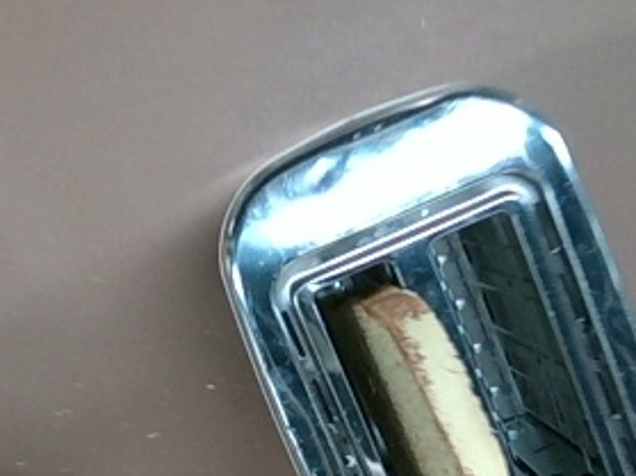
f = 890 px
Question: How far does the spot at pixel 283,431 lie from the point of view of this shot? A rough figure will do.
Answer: ~0.37 meters

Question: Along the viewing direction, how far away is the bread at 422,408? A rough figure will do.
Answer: ~0.36 meters

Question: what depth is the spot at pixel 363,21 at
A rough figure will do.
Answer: ~0.54 meters

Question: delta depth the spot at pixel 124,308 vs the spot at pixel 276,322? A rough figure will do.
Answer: ~0.17 meters

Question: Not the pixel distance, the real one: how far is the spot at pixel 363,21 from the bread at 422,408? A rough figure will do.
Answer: ~0.27 meters

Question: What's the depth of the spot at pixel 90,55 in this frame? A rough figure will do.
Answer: ~0.53 meters

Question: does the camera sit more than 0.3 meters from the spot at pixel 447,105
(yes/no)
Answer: yes

